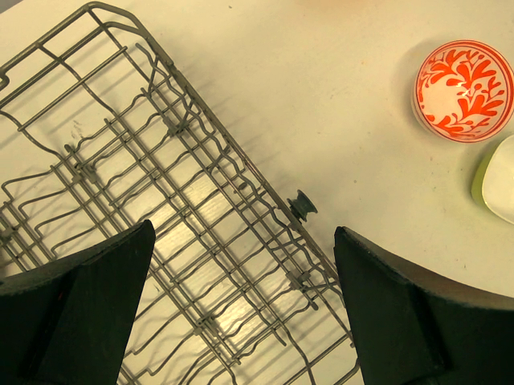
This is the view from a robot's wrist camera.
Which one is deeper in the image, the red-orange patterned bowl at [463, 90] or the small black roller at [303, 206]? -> red-orange patterned bowl
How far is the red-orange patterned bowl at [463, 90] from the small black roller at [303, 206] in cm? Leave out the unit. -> 26.9
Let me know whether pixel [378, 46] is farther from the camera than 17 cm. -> yep
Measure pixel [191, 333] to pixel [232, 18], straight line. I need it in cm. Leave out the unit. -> 39.3
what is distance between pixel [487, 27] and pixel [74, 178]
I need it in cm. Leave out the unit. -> 55.7
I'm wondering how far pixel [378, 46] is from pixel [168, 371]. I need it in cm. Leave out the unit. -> 48.4
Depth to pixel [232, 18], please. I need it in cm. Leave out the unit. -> 39.2
